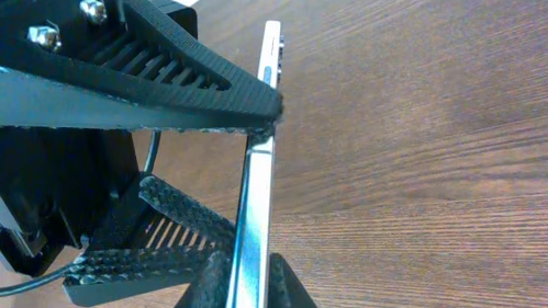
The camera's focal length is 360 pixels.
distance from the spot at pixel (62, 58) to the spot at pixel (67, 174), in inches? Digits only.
2.4

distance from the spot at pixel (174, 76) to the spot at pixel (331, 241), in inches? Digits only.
8.1

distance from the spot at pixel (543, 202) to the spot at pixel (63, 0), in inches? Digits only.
9.5

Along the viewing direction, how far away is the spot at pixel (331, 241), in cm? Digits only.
27.3

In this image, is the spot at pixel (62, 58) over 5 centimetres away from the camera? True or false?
true

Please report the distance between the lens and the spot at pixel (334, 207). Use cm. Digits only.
28.4

